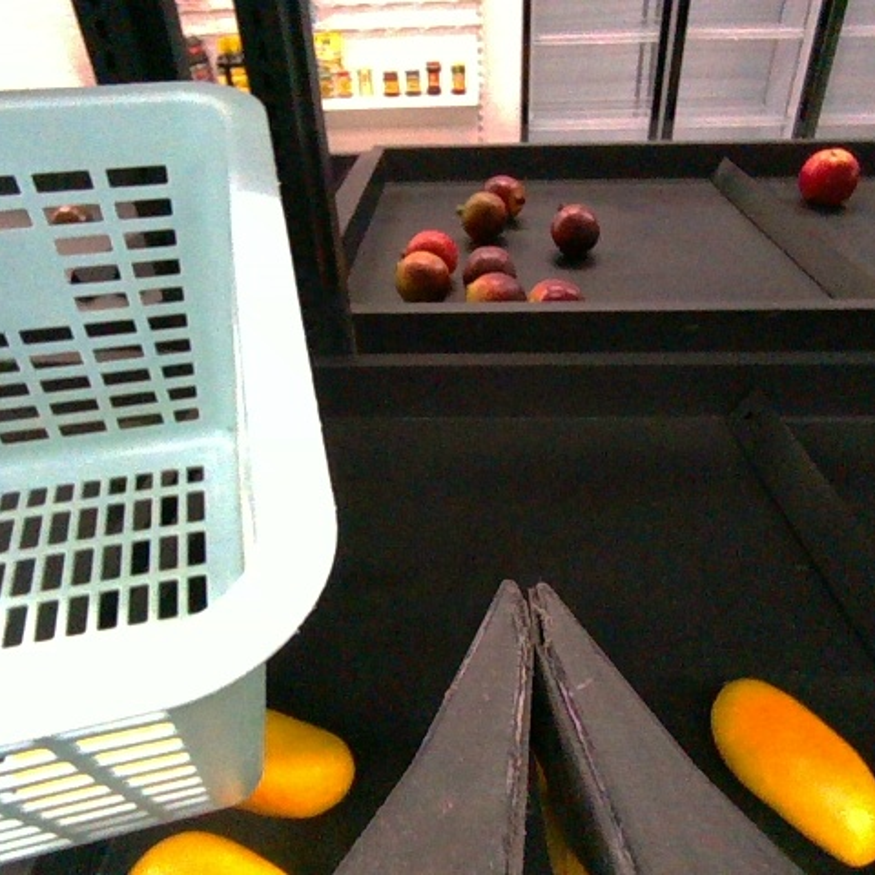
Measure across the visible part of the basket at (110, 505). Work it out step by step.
True size: about 29.7 cm
Edge pixels: (108, 88), (108, 835)
Apparent size = 835 - 88 = 747 px
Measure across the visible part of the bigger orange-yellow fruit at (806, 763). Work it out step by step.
True size: about 6.1 cm
Edge pixels: (772, 806), (833, 732)
Apparent size = sqrt((833 - 772)^2 + (806 - 732)^2) = 96 px
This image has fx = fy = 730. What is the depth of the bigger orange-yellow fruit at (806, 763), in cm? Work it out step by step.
Distance = focal length * true size / apparent size = 730 * 6.1 / 96 = 46.4 cm
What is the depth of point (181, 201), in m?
0.33
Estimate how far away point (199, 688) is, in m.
0.13
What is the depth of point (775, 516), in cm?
68.3
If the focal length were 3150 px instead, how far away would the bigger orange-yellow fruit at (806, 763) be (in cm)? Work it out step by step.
Distance = focal length * true size / apparent size = 3150 * 6.1 / 96 = 200.2 cm
